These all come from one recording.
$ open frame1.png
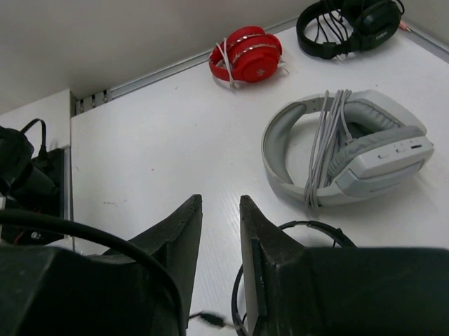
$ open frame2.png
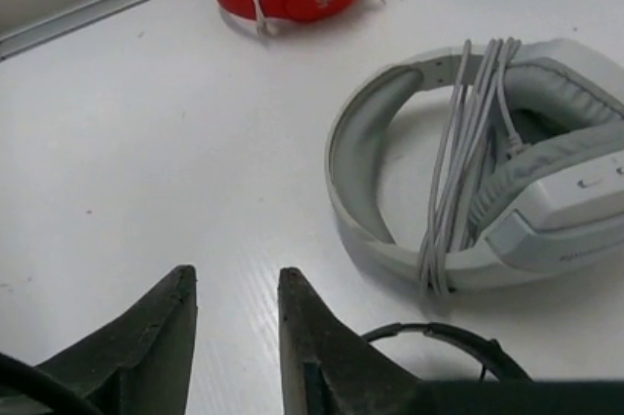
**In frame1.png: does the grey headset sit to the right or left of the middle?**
Right.

